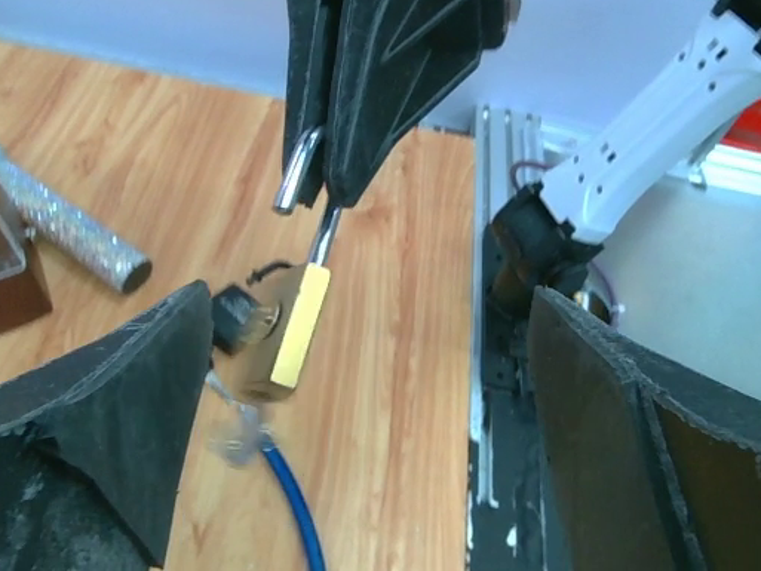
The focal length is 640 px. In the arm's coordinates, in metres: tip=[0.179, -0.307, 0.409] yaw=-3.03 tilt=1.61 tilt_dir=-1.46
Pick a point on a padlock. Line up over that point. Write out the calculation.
Padlock: at (292, 325)
Spot straight below the gripper: below the picture
Error right in the picture ≈ -0.017 m
Error up in the picture ≈ -0.006 m (measured parallel to the ground, though from here the point appears above the landing spot)
Picture right, in the arm's axes = (cos(yaw), sin(yaw)) = (cos(-3.03), sin(-3.03)) = (-0.994, -0.111)
Picture up, in the arm's axes = (-sin(yaw), cos(yaw)) = (0.111, -0.994)
Move = error right * picture right + error up * picture up = -0.017 * (-0.994, -0.111) + (-0.006) * (0.111, -0.994) = (0.016, 0.008) m
New position = tip + move = (0.179, -0.307) + (0.016, 0.008) = (0.195, -0.299) m
Distance to move = sqrt(0.016^2 + 0.008^2) = 0.018 m
Lined up already (within 0.02 m)? 0.018 < 0.02, so yes
